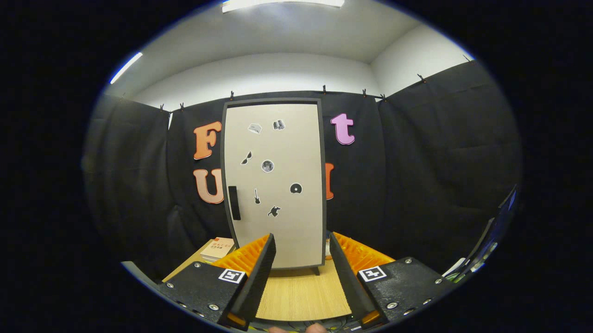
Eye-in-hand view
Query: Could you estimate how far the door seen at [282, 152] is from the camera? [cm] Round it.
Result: about 53 cm
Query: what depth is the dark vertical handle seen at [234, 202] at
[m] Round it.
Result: about 0.50 m
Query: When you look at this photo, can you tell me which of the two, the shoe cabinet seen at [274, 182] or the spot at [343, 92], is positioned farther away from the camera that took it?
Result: the spot at [343, 92]
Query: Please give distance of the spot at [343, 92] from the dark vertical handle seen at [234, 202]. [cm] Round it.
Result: about 125 cm
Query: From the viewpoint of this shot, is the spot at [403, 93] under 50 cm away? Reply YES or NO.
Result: NO
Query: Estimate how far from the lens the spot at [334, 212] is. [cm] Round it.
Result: about 112 cm
